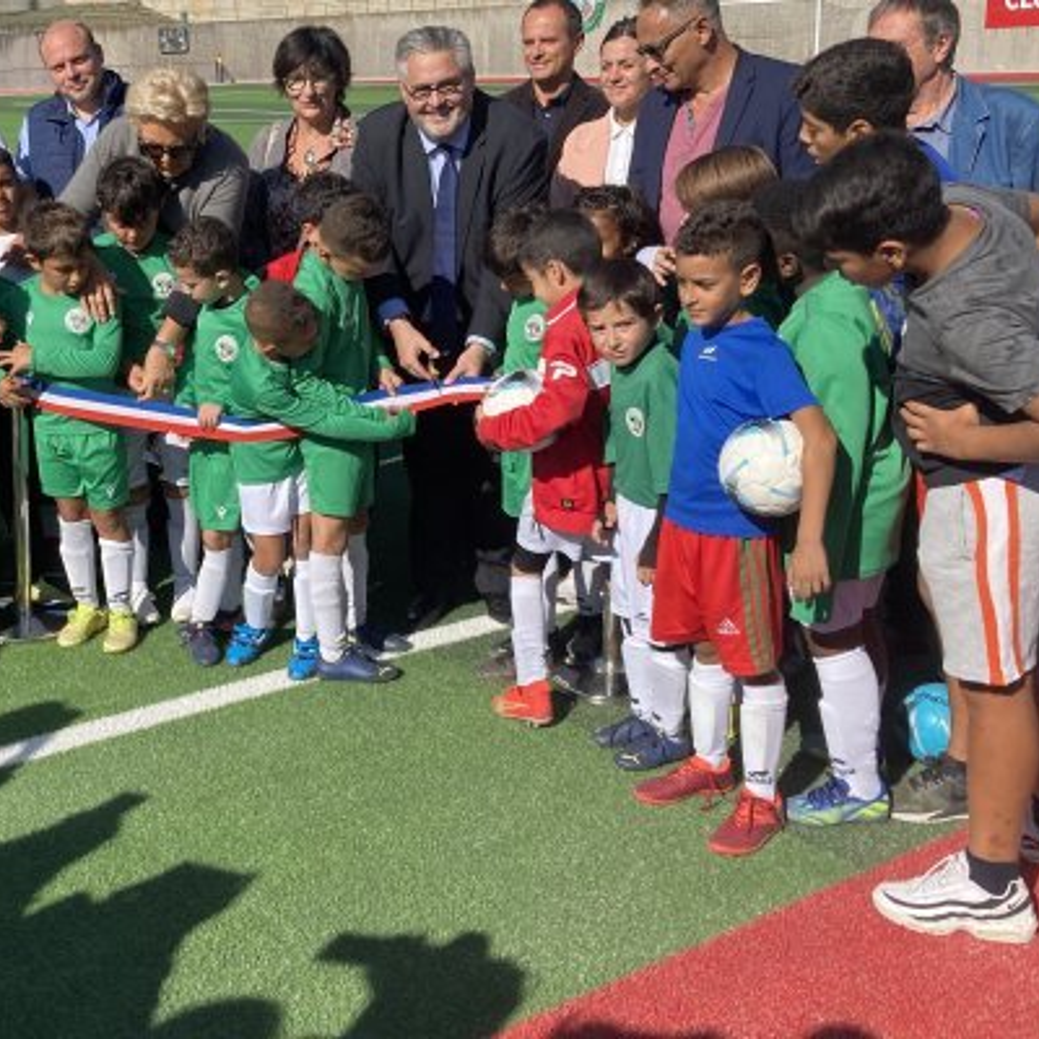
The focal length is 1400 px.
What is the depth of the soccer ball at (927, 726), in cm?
447.3
